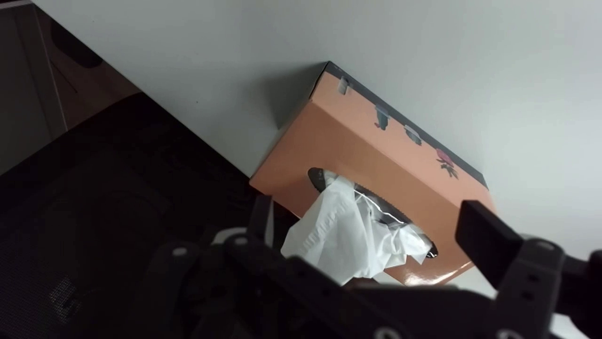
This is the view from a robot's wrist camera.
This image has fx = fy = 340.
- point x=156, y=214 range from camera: 60cm
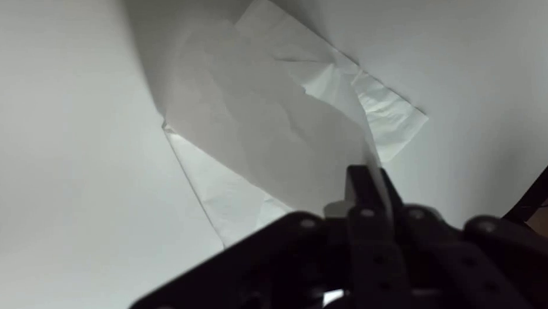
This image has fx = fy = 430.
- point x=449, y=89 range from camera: 38cm
